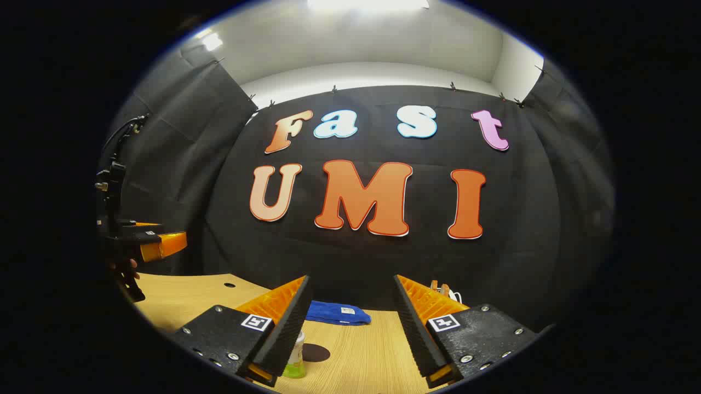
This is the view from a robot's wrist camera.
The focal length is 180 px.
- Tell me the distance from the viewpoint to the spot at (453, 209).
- The spot at (453, 209) sits 55.4 cm from the camera.
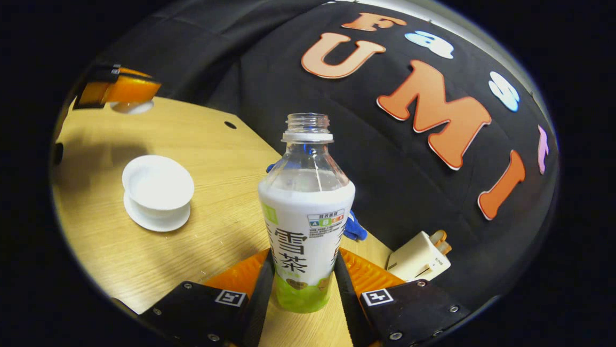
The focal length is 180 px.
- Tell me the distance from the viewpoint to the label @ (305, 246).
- The label @ (305, 246) sits 8.8 cm from the camera.
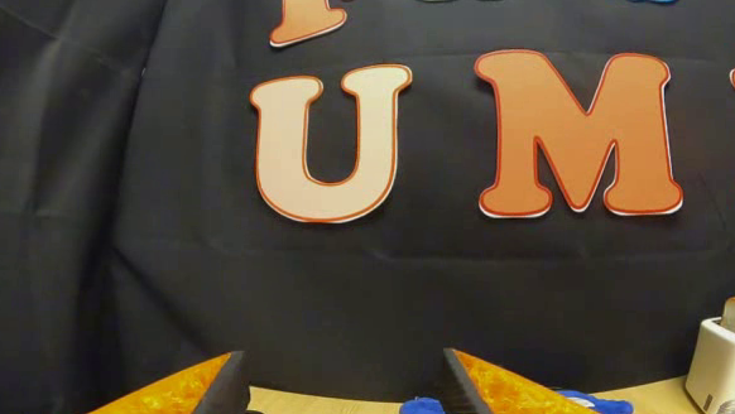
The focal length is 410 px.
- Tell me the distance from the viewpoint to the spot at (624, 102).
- The spot at (624, 102) sits 57.7 cm from the camera.
